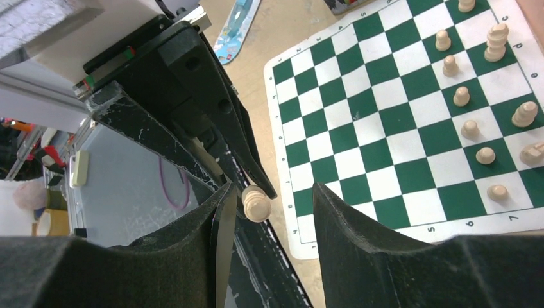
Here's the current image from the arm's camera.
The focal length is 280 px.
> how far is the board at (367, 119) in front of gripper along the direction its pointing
Estimated 19.1 centimeters.
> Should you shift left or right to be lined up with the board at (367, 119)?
Right, that's it.
